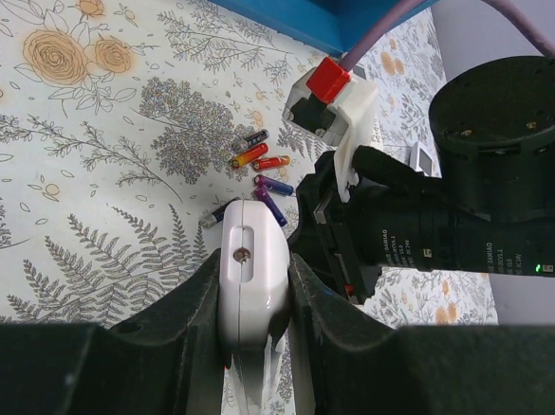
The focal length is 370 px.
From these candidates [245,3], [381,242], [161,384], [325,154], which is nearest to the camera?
[161,384]

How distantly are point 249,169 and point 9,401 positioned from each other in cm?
32.2

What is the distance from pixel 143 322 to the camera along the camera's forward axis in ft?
0.252

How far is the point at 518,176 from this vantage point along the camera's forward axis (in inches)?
6.29

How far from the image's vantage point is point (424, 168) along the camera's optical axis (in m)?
0.563

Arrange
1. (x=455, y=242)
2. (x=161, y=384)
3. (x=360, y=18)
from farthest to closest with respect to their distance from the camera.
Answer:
(x=360, y=18) → (x=455, y=242) → (x=161, y=384)

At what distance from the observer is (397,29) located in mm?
660

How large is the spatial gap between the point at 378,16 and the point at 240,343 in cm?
45.9

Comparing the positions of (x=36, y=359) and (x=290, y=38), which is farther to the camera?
(x=290, y=38)

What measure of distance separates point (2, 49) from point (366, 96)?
0.224 meters

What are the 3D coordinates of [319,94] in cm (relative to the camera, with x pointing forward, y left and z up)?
(20.1, -2.2, 6.0)

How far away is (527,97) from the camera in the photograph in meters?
0.153

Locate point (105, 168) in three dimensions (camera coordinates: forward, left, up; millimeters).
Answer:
(253, 119, 27)

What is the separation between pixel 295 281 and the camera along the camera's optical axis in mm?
110

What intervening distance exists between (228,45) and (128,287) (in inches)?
9.73

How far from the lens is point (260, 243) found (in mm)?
109

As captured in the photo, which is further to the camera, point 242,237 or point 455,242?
point 455,242

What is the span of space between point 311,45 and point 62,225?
14.09 inches

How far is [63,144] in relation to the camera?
23.7 cm

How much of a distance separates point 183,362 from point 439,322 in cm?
56.2

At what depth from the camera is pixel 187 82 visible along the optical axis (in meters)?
0.318

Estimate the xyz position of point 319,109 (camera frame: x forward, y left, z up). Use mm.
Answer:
(209, -23, 55)

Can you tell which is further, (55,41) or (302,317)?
(55,41)
